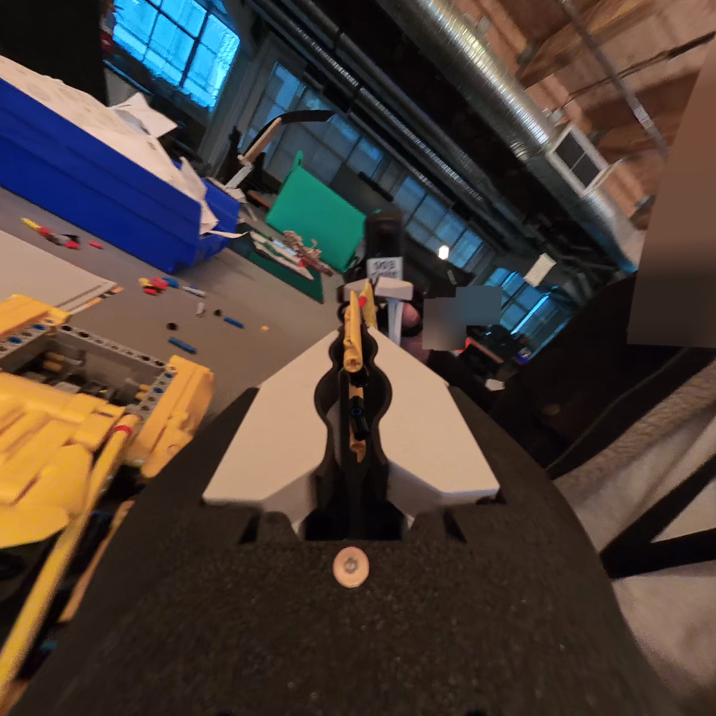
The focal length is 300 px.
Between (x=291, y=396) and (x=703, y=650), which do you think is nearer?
(x=291, y=396)

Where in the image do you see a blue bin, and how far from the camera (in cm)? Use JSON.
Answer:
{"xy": [97, 194], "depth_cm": 33.5}

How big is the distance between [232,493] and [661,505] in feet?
0.99

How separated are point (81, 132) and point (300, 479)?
0.44m

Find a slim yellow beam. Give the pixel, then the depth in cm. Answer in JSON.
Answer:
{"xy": [353, 341], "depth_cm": 11.9}

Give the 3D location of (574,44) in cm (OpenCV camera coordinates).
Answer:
(178.4, -257.9, 247.2)

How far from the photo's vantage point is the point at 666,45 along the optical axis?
2408 millimetres

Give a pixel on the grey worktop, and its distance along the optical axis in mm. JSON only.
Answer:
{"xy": [271, 306], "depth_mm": 519}

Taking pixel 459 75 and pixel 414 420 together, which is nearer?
pixel 414 420

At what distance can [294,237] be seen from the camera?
1.19 meters

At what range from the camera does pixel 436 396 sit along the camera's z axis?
3.61 inches

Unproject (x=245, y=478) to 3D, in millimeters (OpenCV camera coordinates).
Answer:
(-25, 27, 68)

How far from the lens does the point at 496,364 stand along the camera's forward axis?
3.25 meters

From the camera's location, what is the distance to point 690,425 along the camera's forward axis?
23.3 cm

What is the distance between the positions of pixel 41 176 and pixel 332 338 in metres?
0.43

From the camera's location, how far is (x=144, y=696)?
3.8cm

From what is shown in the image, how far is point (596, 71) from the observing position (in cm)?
292.9

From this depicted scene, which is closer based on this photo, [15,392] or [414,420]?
[414,420]

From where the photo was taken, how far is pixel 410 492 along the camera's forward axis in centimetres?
6.9

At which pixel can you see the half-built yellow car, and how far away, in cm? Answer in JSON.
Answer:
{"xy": [69, 418], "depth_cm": 10.8}

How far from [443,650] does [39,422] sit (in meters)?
0.13
